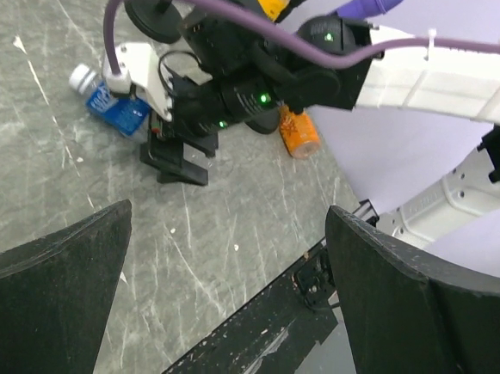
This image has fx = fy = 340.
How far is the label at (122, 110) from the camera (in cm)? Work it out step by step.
True span ≈ 6.5 cm
Opposite edges: (94, 91), (141, 123)
Span in the image = √((141 - 94)² + (123 - 91)²) = 57 px
Depth = focal length × true span / span in the image = 340 × 6.5 / 57 = 38.8 cm
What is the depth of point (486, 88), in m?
0.283
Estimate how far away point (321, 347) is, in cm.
52.1
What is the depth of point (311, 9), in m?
0.817
